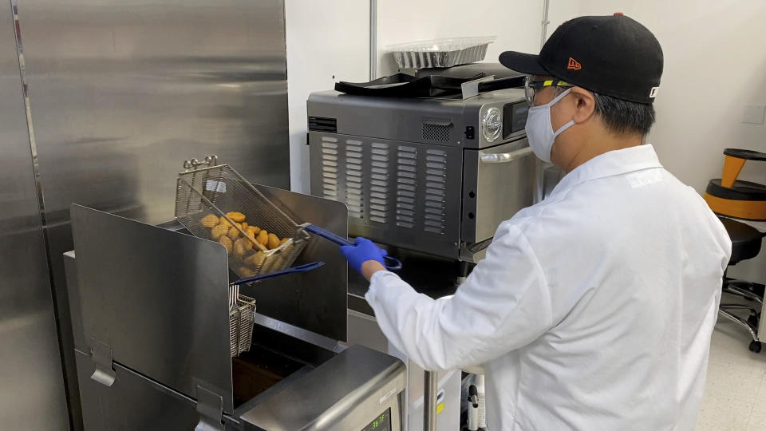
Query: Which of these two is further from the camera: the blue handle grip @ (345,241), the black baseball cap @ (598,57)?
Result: The blue handle grip
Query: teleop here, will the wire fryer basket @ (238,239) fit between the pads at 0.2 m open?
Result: Yes
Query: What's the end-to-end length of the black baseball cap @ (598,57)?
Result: 0.27 m
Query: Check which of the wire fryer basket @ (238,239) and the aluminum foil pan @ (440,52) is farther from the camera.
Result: The aluminum foil pan
